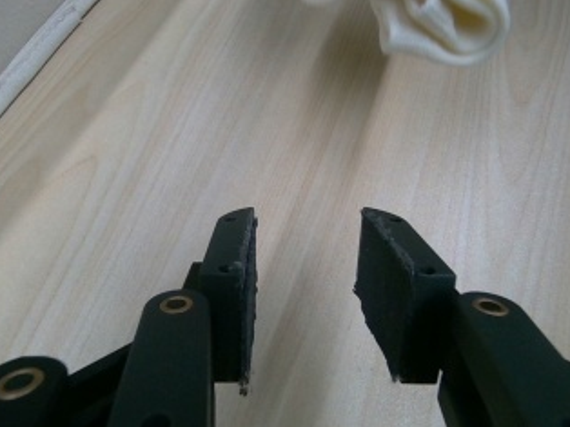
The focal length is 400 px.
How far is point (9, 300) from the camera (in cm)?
14.0
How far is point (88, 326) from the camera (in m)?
0.138
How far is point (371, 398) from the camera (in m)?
0.132
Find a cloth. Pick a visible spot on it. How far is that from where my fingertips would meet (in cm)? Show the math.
Where the fingertips would meet: pixel (307, 240), depth ~ 11.4 cm
Cloth: pixel (443, 24), depth ~ 11.3 cm
Forward = object depth - fingertip depth = 11.3 - 11.4 = -0.1 cm
Right of the fingertips ~ 3.9 cm
Down from the fingertips ~ -6.2 cm
Straight-line distance = sqrt(forward**2 + right**2 + down**2) = sqrt((-0.1)**2 + 3.9**2 + (-6.2)**2) = 7.3 cm
